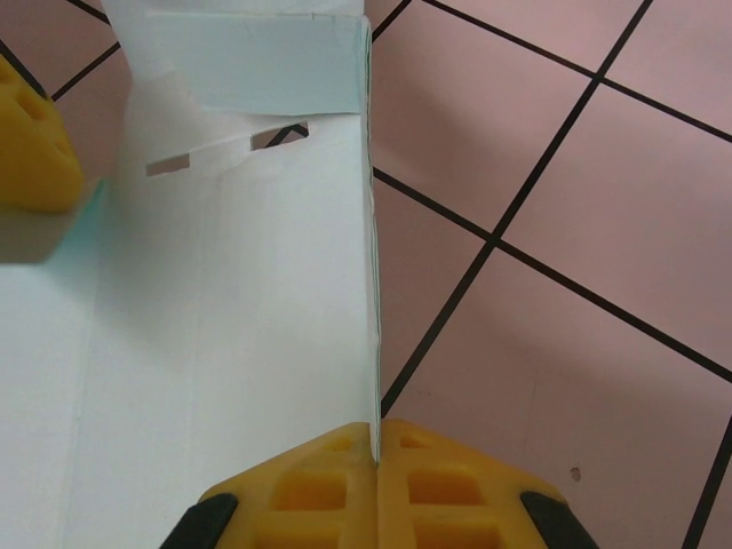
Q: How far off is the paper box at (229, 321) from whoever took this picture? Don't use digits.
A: fourteen centimetres
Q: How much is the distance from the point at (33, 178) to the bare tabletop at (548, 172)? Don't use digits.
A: nineteen centimetres
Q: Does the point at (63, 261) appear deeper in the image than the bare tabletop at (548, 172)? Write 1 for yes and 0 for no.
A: 0
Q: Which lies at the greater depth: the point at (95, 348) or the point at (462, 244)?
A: the point at (462, 244)
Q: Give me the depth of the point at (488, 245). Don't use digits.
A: seventeen centimetres
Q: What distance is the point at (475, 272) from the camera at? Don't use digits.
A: seventeen centimetres
